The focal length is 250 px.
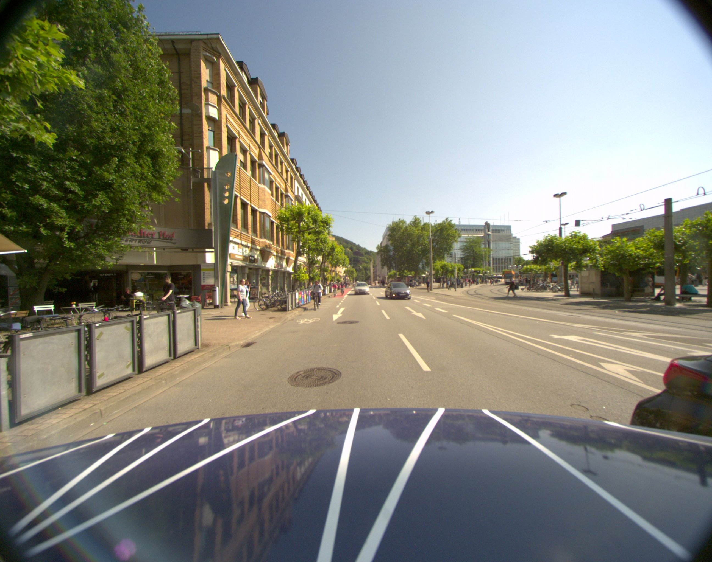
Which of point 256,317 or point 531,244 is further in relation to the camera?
point 531,244

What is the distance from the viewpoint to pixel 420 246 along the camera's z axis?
56099 mm

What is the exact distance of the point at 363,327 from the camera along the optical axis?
8.85 m

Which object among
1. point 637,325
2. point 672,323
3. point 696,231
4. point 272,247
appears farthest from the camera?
point 272,247

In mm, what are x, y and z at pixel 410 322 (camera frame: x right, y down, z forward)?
(2074, 1485, 9728)

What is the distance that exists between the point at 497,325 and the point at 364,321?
490 centimetres

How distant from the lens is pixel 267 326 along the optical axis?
31.8 feet

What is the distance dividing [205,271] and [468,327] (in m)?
13.9

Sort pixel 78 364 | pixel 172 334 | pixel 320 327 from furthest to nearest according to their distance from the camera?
pixel 320 327 > pixel 172 334 > pixel 78 364

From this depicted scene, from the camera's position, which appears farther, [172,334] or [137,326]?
[172,334]

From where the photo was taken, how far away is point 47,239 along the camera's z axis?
302 inches

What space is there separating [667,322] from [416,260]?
2503 inches

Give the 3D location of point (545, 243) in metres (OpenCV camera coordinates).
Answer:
(16.99, -3.64, 22.56)

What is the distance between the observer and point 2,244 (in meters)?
6.19

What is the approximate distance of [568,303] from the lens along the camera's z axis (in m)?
16.9

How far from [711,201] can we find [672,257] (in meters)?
71.1

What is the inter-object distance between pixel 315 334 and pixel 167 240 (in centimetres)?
1101

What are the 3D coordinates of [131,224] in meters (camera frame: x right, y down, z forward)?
(-8.59, -2.24, 9.51)

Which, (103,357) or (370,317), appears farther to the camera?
(370,317)

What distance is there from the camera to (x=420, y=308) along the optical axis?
14.4 metres

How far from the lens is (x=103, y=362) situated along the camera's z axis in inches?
141

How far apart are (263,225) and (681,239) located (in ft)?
89.9

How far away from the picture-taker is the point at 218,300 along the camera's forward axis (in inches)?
549
